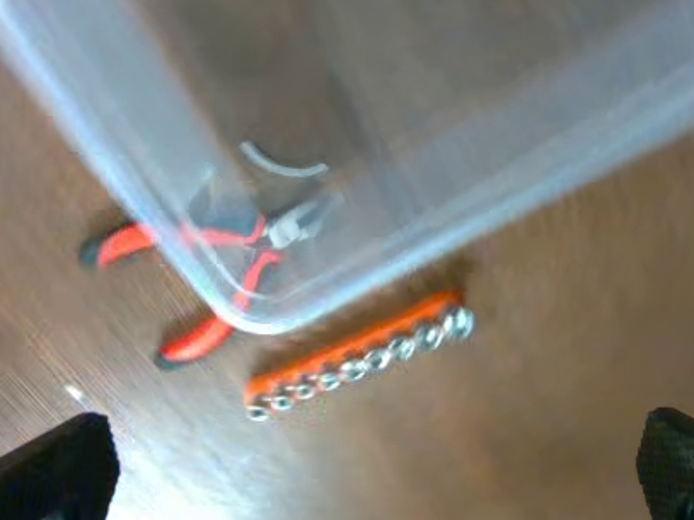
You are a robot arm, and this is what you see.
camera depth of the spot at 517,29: 248 millimeters.
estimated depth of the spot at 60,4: 226 millimeters.
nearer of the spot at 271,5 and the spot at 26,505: The spot at 26,505.
